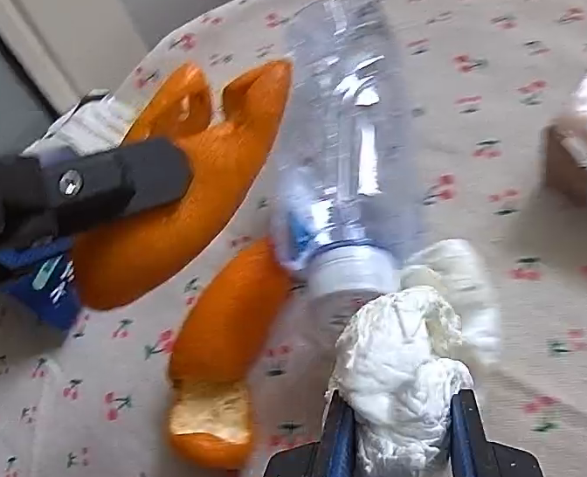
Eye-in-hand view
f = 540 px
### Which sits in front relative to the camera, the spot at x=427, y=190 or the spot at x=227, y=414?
The spot at x=227, y=414.

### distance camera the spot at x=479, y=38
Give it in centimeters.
About 28.5 cm.

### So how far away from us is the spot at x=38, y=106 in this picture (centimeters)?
About 35.7 cm.

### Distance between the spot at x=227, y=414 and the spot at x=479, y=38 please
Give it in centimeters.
About 24.1 cm.

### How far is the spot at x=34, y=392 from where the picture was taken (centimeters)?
About 25.5 cm.

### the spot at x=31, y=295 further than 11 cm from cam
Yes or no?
Yes.

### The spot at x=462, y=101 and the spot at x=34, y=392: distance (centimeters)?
About 27.0 cm.

